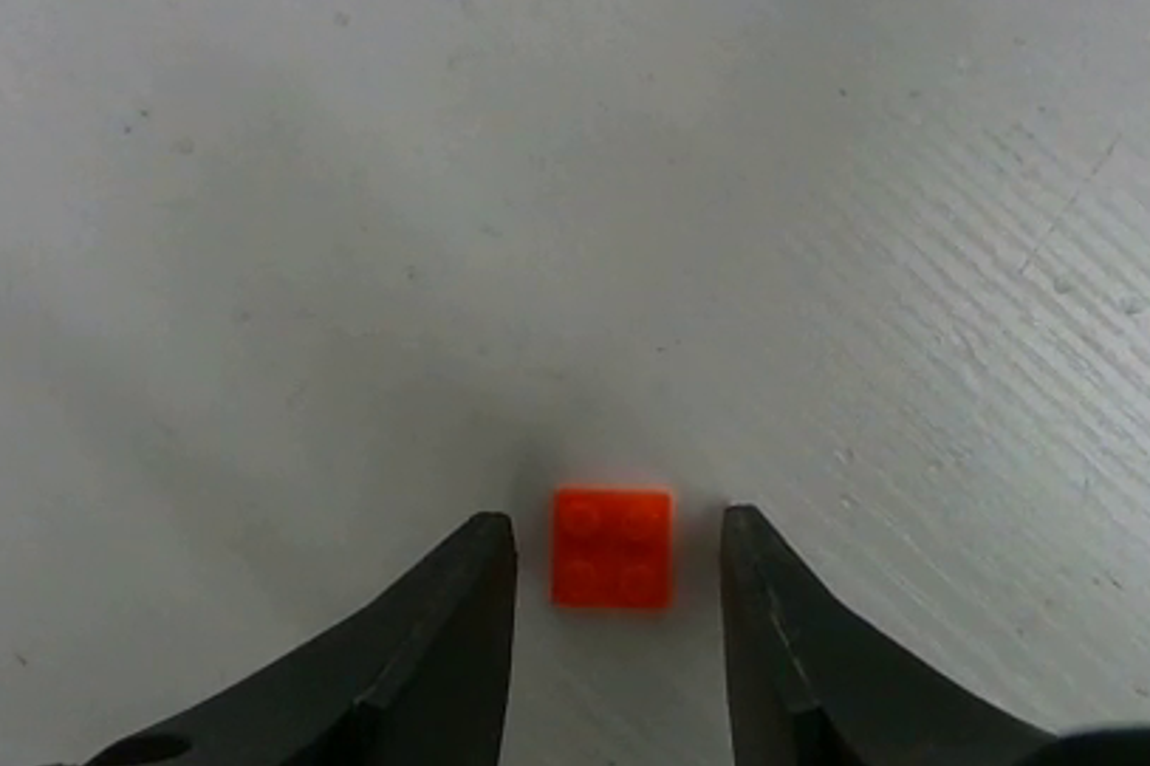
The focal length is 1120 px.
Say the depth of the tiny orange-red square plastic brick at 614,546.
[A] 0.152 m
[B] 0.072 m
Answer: A
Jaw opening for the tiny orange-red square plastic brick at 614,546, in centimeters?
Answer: 1.6 cm.
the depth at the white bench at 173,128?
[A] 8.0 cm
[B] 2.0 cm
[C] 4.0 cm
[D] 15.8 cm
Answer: D
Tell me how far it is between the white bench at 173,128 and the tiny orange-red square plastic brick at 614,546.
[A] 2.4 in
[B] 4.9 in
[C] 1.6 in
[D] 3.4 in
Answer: D
